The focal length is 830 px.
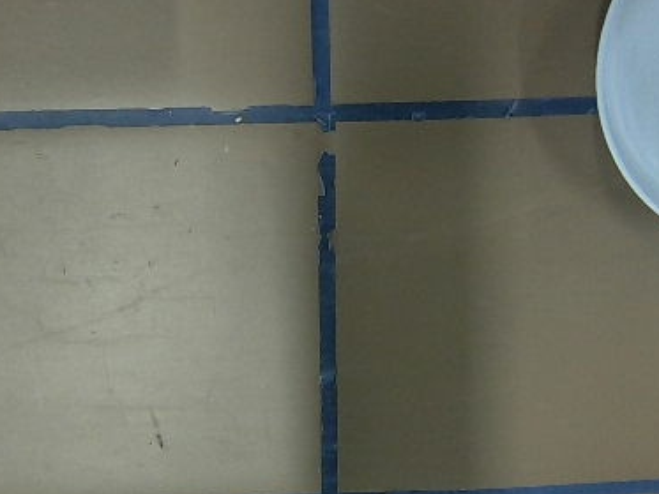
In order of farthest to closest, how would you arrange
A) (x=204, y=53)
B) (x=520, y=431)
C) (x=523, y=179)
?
1. (x=520, y=431)
2. (x=523, y=179)
3. (x=204, y=53)

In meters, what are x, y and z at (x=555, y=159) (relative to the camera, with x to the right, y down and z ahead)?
(0.129, -0.050, 0.478)

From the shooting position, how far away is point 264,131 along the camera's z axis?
46.3 centimetres

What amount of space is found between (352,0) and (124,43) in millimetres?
126

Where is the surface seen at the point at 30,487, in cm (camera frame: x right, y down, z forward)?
(-18.6, 15.0, 50.8)

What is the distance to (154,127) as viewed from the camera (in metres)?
0.458

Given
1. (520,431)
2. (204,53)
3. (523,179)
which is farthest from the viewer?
(520,431)

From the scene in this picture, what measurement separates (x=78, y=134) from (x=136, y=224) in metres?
0.060

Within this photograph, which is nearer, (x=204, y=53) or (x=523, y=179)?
(x=204, y=53)

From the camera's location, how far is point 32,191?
18.21 inches

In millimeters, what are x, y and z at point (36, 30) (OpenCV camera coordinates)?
(-158, -117, 440)

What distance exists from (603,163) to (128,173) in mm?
272

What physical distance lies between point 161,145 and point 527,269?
0.738 ft

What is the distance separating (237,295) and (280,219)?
0.052 metres

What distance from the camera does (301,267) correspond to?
48.5cm

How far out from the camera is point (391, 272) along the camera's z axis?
1.605ft

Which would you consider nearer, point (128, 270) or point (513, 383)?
point (128, 270)

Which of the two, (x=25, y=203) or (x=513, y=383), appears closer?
(x=25, y=203)

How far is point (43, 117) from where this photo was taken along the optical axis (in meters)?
0.452

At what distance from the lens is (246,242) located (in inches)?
18.83

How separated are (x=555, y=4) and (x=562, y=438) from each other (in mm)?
263

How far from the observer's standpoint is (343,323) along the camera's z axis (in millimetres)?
496

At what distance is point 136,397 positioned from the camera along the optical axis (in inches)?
19.62
